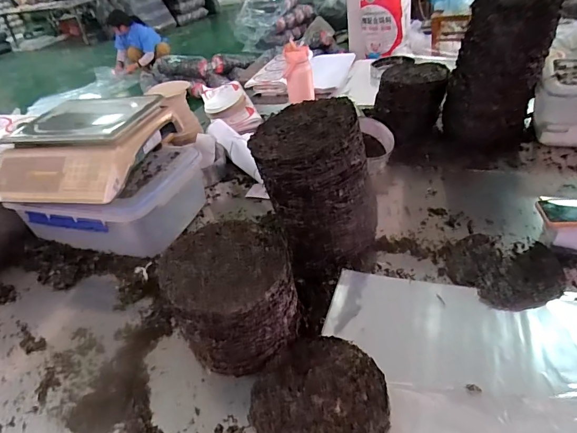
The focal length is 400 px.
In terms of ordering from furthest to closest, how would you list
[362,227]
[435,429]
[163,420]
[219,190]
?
1. [219,190]
2. [362,227]
3. [163,420]
4. [435,429]

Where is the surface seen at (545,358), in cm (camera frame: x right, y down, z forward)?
(38.9, 21.6, 60.8)

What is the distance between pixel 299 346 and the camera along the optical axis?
2.154ft

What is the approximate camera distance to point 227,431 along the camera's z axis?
58.0cm

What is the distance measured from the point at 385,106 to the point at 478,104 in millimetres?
267

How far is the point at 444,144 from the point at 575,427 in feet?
2.882

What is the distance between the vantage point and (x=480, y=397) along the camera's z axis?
22.30 inches

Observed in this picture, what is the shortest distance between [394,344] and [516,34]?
2.825 ft

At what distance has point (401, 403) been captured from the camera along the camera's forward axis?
577 mm

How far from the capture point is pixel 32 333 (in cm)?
78.0

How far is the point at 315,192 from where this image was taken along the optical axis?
2.312ft

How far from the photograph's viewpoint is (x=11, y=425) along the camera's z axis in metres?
0.628

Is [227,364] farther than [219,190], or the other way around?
[219,190]

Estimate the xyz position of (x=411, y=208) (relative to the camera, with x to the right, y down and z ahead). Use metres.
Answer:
(0.298, -0.018, 0.968)

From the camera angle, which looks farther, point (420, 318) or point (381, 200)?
point (381, 200)

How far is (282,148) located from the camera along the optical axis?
702mm

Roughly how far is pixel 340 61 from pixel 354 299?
1.591 m

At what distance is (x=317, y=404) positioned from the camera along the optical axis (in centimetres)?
57.7

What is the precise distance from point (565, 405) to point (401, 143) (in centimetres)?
80.2

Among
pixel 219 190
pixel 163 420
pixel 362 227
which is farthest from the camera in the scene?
pixel 219 190

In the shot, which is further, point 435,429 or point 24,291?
point 24,291

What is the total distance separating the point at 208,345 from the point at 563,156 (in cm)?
99.0

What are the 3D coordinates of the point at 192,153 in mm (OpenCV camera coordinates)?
(-237, -158, 996)
